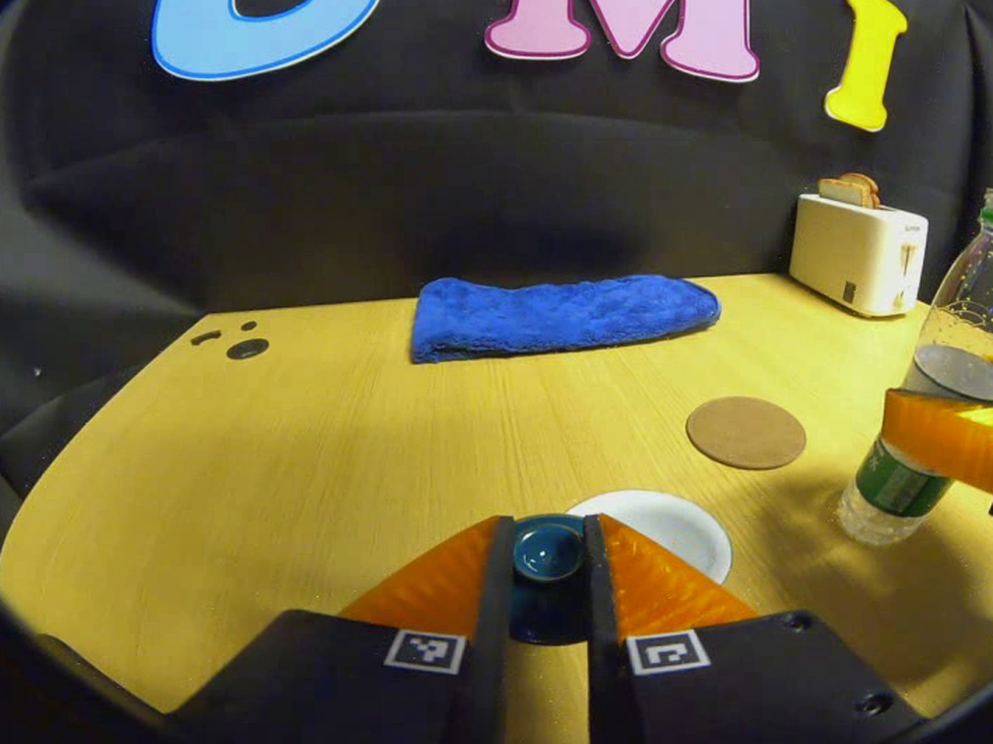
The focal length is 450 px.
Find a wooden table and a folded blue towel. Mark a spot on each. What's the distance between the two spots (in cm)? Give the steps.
Wooden table: at (315, 449), depth: about 30.0 cm
Folded blue towel: at (560, 316), depth: about 53.2 cm
Offset across the image: about 22.3 cm
Depth offset = 53.2 - 30.0 = 23.2 cm
Distance = sqrt(offset across the image^2 + depth offset^2) = sqrt(22.3^2 + 23.2^2) = 32.2 cm
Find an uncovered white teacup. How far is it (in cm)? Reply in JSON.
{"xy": [550, 553], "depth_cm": 11.8}
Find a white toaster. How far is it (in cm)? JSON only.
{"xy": [858, 251], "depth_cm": 51.3}
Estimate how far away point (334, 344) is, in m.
0.483
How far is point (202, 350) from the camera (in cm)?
45.1
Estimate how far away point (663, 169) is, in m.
0.571
